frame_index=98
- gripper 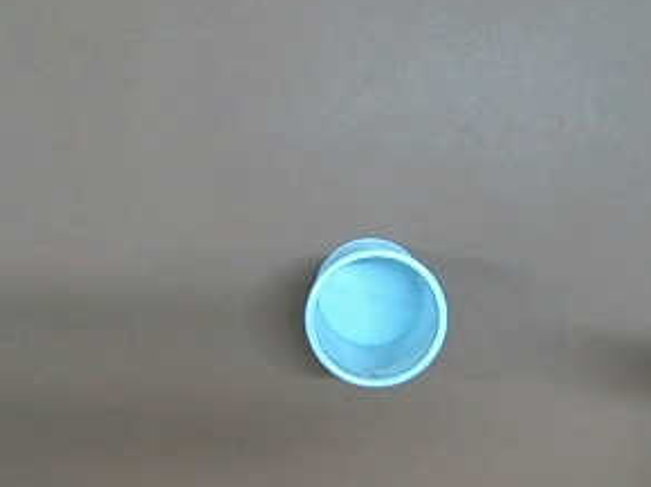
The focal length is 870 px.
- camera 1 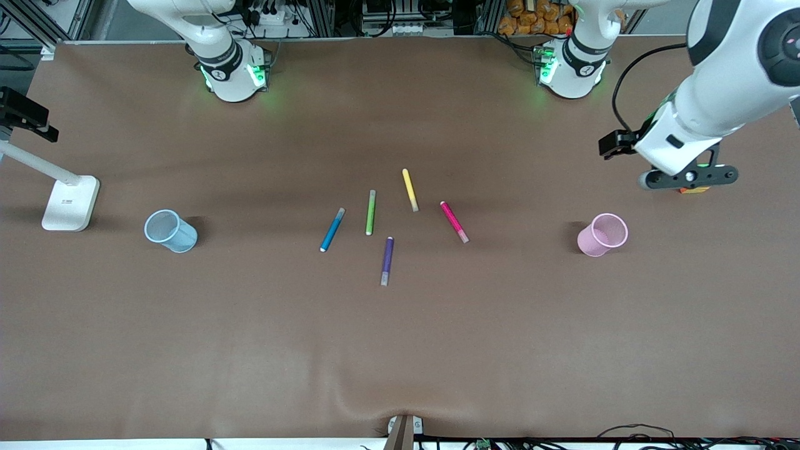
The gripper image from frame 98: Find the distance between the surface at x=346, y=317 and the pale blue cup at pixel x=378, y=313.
0.9 in.

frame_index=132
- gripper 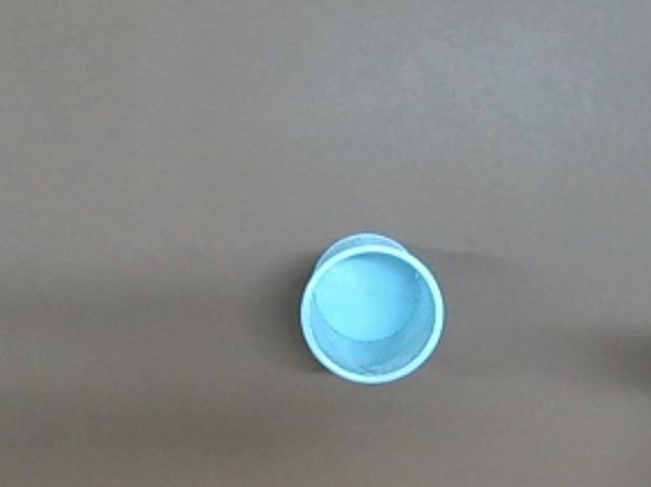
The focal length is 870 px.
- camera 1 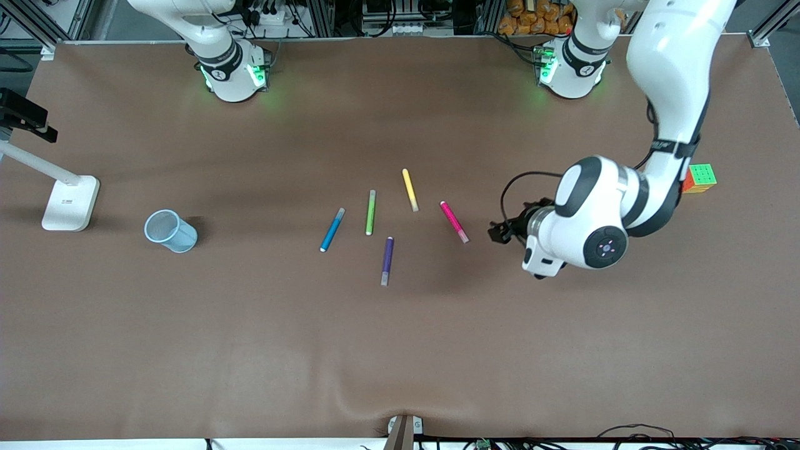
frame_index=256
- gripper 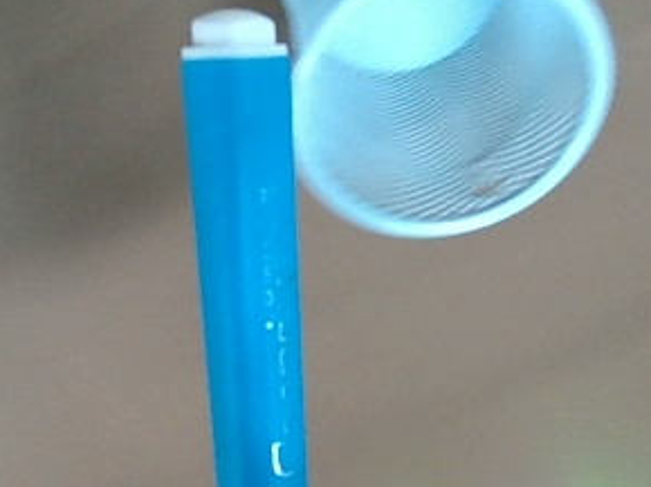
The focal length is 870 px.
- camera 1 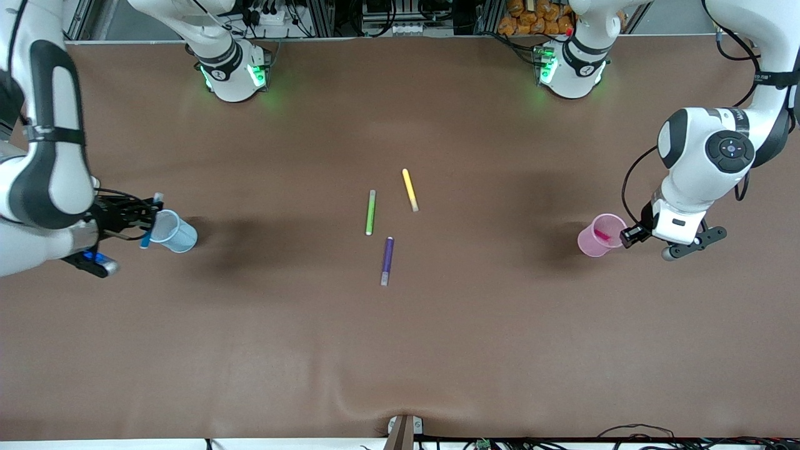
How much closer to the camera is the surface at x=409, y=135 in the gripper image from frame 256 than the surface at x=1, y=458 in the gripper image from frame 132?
14.1 in.

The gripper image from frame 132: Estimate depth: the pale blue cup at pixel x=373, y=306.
25.2 in.

